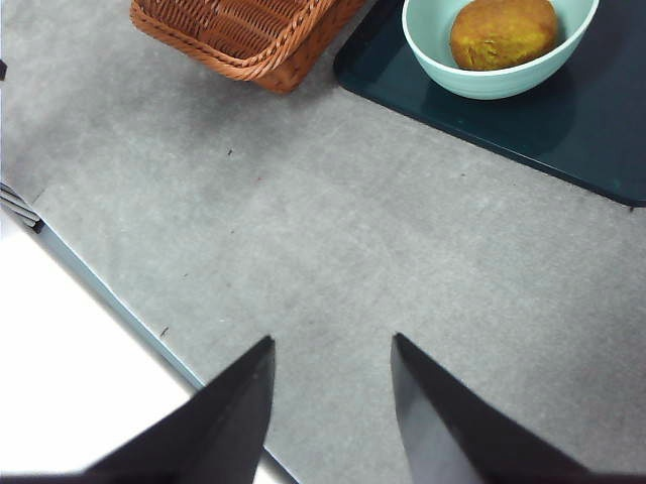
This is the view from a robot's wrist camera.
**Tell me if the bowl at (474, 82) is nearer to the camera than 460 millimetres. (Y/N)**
Y

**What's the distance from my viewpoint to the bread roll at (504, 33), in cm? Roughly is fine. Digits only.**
30

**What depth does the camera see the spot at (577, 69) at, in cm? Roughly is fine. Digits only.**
32

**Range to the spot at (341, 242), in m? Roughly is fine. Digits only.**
0.33

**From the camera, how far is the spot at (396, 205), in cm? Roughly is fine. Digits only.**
33

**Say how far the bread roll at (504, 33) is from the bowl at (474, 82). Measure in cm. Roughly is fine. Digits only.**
4

